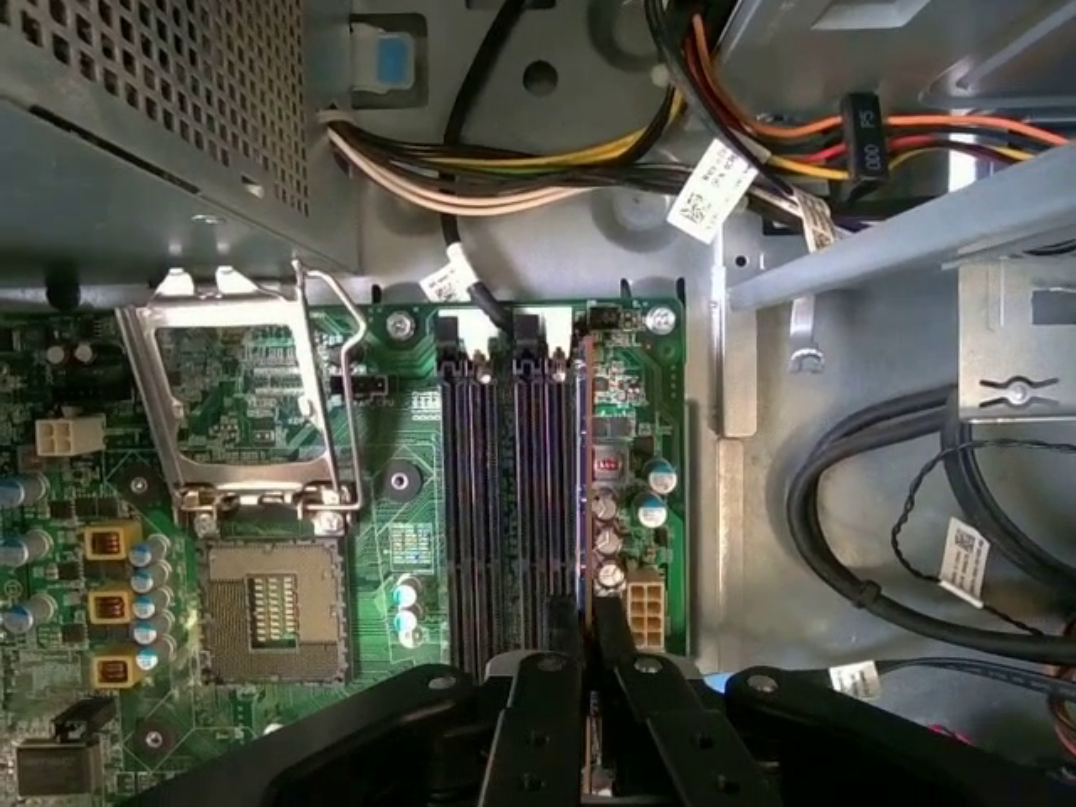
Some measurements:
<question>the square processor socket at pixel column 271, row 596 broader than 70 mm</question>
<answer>No</answer>
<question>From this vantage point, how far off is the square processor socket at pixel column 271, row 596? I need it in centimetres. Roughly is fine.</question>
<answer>Its depth is about 19 cm.</answer>
